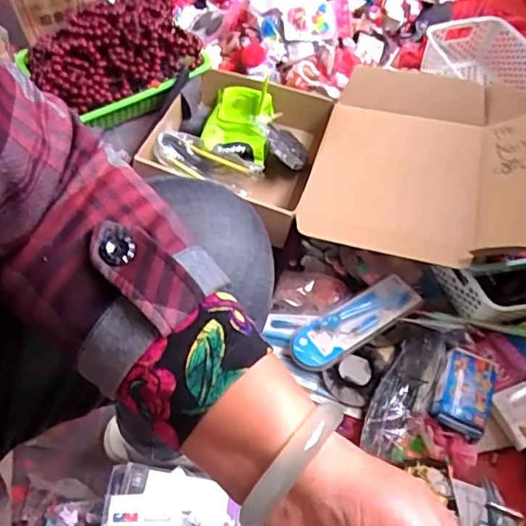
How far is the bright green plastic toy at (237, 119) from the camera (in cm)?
100.2
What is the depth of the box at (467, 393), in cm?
73.9
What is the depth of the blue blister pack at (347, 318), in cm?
80.8
